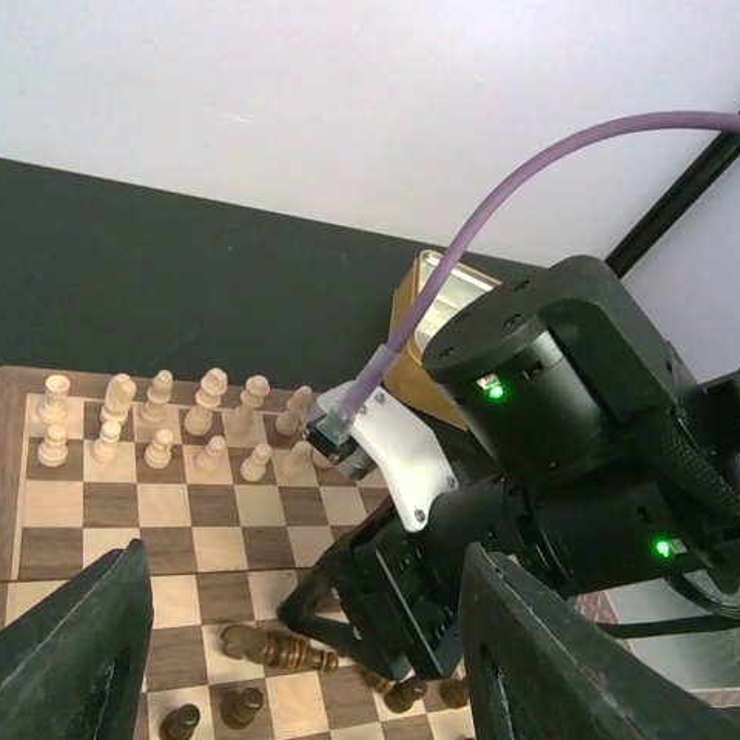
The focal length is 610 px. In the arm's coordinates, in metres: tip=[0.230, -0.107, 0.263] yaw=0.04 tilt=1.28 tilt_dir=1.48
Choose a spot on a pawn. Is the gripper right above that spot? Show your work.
Pawn: pixel (53, 450)
Going straight down, the gripper lands: below the image
Offset right in the image ≈ -0.066 m
Offset up in the image ≈ 0.169 m
Image right, in the arm's axes = (cos(yaw), sin(yaw)) = (cos(0.04), sin(0.04)) = (0.999, 0.040)
Image up, in the arm's axes = (-sin(yaw), cos(yaw)) = (-0.040, 0.999)
Move = offset right × image right + offset up × image up = -0.066 × (0.999, 0.040) + 0.169 × (-0.040, 0.999) = (-0.073, 0.166) m
Goal = tip + move = (0.230, -0.107) + (-0.073, 0.166) = (0.157, 0.059) m
Length of the move = √((-0.073)² + 0.166²) = 0.181 m
Lined up (within 0.02 m)? 0.181 ≥ 0.02, so no
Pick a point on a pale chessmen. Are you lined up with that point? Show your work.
Pale chessmen: pixel (211, 392)
Going straight down, the gripper lands: below the image
Offset right in the image ≈ 0.012 m
Offset up in the image ≈ 0.216 m
Image right, in the arm's axes = (cos(yaw), sin(yaw)) = (cos(0.04), sin(0.04)) = (0.999, 0.040)
Image up, in the arm's axes = (-sin(yaw), cos(yaw)) = (-0.040, 0.999)
Move = offset right × image right + offset up × image up = 0.012 × (0.999, 0.040) + 0.216 × (-0.040, 0.999) = (0.003, 0.216) m
Goal = tip + move = (0.230, -0.107) + (0.003, 0.216) = (0.233, 0.109) m
Length of the move = √(0.003² + 0.216²) = 0.216 m
Lined up (within 0.02 m)? 0.216 ≥ 0.02, so no
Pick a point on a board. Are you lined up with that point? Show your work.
Board: pixel (232, 543)
Going straight down, the gripper lands: below the image
Offset right in the image ≈ 0.047 m
Offset up in the image ≈ 0.143 m
Image right, in the arm's axes = (cos(yaw), sin(yaw)) = (cos(0.04), sin(0.04)) = (0.999, 0.040)
Image up, in the arm's axes = (-sin(yaw), cos(yaw)) = (-0.040, 0.999)
Move = offset right × image right + offset up × image up = 0.047 × (0.999, 0.040) + 0.143 × (-0.040, 0.999) = (0.041, 0.145) m
Goal = tip + move = (0.230, -0.107) + (0.041, 0.145) = (0.271, 0.038) m
Length of the move = √(0.041² + 0.145²) = 0.151 m
Lined up (within 0.02 m)? 0.151 ≥ 0.02, so no
